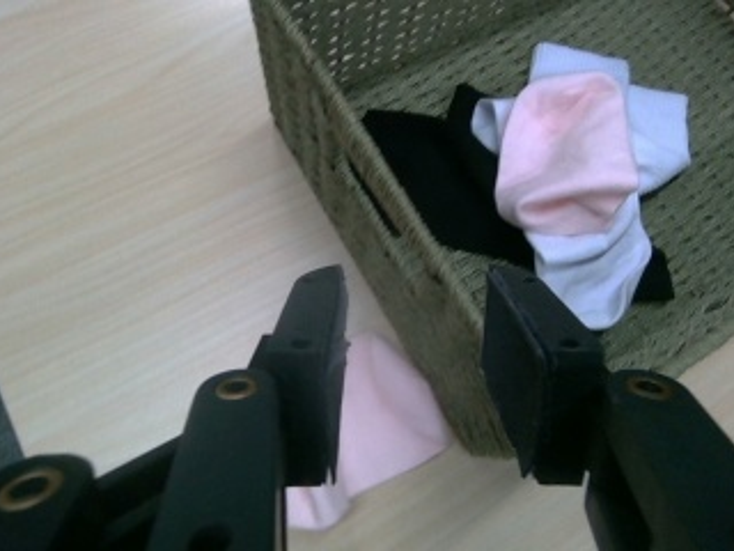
Check which of the spot at <420, 92> and the spot at <152, 382> is farther from the camera.
A: the spot at <152, 382>
B: the spot at <420, 92>
B
Determine whether the spot at <301, 272> or the spot at <631, 83> is closer to the camera.
A: the spot at <301, 272>
B: the spot at <631, 83>
A
For the log: distance between the spot at <645, 157> and the spot at <301, 272>?
A: 235 mm
B: 382 mm
A
Check whether the distance from the camera to the spot at <574, 79> is below 600 mm.
A: Yes
B: No
A
